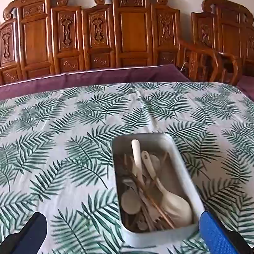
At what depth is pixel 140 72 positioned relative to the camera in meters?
1.205

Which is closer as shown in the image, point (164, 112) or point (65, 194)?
point (65, 194)

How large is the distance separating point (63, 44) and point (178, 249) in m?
1.384

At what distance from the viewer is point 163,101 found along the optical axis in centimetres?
63.1

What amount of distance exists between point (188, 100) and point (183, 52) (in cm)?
79.9

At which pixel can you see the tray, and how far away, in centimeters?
[156, 238], 22.6 centimeters

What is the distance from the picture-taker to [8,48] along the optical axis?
1.185 meters

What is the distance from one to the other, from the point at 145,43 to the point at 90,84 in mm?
551

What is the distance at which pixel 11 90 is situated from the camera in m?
1.113

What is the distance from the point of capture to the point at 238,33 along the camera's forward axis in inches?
50.88

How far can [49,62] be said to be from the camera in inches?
49.99

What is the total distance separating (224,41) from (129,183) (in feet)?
4.979

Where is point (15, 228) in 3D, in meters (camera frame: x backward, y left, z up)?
(-0.256, 0.197, -0.170)

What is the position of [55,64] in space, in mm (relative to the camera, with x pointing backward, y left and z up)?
(-1279, 511, 477)

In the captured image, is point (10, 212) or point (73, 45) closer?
point (10, 212)

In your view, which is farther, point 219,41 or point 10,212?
point 219,41

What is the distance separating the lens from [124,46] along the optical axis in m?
1.299

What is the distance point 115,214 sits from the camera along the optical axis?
294 mm
